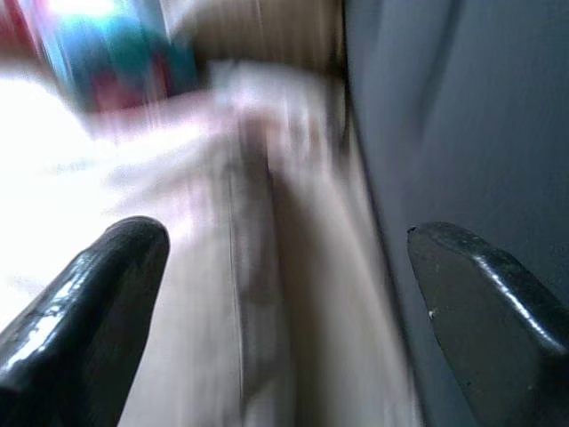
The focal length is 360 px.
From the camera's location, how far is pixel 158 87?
62.5 centimetres

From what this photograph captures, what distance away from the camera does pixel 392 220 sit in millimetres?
454

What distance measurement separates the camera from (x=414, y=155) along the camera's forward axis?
378 millimetres

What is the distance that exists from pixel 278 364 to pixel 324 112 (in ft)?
1.563

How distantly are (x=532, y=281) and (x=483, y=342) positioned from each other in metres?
0.015

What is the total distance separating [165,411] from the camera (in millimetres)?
237

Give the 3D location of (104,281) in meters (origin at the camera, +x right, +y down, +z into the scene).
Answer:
(-0.034, 0.013, 0.066)

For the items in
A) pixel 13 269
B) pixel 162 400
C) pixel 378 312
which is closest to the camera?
pixel 162 400

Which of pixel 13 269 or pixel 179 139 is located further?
pixel 179 139

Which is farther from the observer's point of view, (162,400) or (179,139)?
(179,139)

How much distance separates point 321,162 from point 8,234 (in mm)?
428

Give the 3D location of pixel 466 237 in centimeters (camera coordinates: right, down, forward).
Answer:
(4.1, 0.6, 8.2)

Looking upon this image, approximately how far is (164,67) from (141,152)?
248mm

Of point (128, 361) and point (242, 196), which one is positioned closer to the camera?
point (128, 361)

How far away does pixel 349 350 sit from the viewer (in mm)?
399

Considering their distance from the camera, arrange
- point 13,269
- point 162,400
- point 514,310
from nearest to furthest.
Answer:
point 514,310 → point 162,400 → point 13,269

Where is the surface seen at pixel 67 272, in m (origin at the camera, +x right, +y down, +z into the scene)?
(-0.041, 0.012, 0.066)

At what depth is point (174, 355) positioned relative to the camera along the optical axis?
0.867 ft

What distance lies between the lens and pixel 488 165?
0.237 metres

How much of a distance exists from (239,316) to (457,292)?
238mm

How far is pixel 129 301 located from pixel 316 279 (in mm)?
394

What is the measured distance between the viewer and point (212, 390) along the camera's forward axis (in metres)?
0.249

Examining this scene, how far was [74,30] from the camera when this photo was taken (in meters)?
0.579
